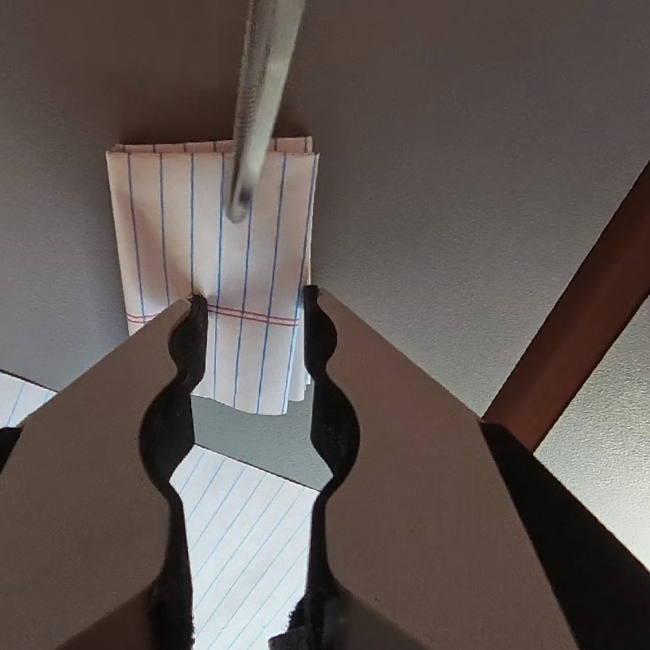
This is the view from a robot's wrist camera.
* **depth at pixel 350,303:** 6.3in
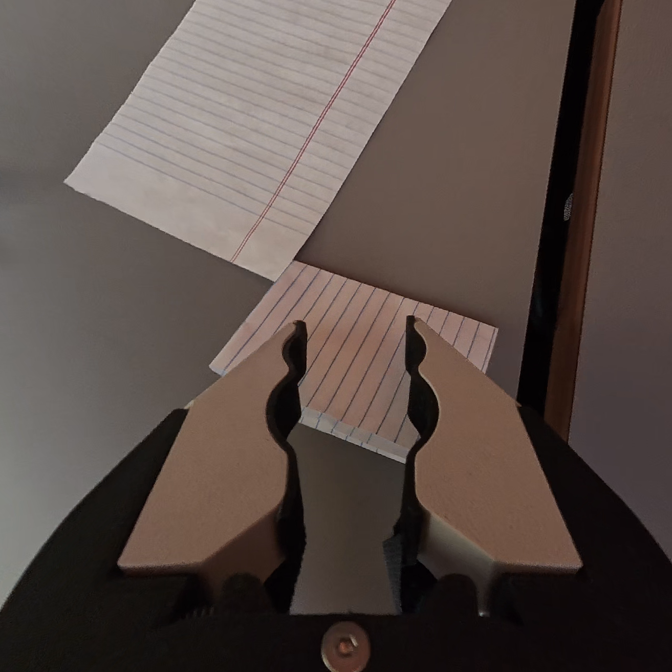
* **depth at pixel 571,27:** 7.8in
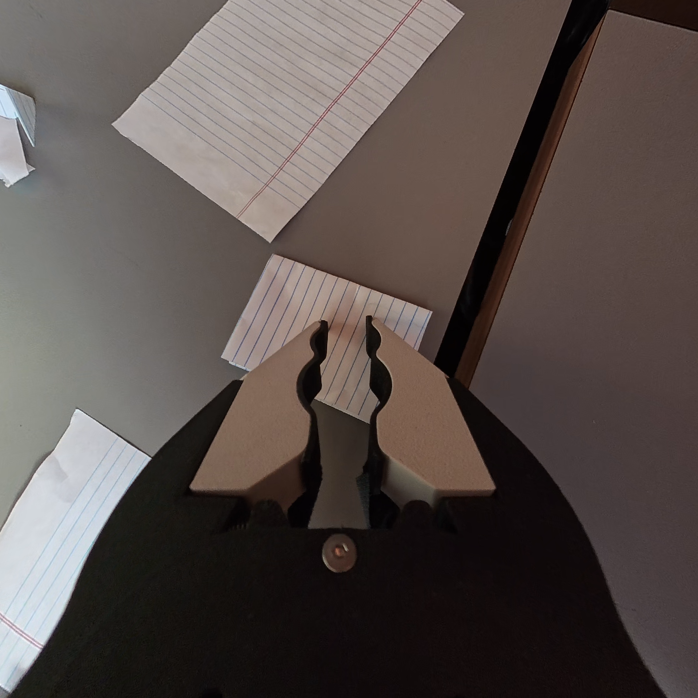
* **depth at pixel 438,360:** 6.0in
